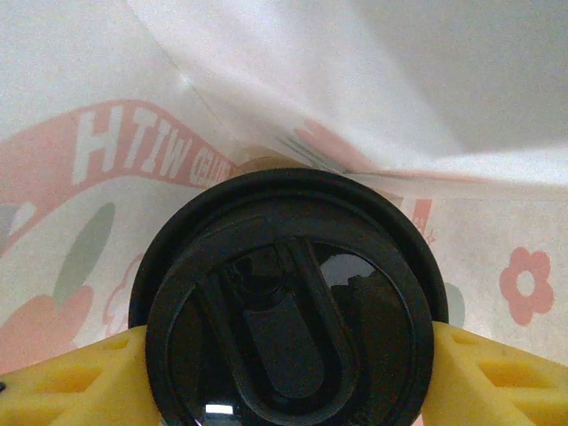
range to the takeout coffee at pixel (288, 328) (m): 0.080
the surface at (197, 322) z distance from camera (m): 0.080
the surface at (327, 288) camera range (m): 0.079
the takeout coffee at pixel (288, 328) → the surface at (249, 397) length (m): 0.019
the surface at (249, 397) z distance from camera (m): 0.081
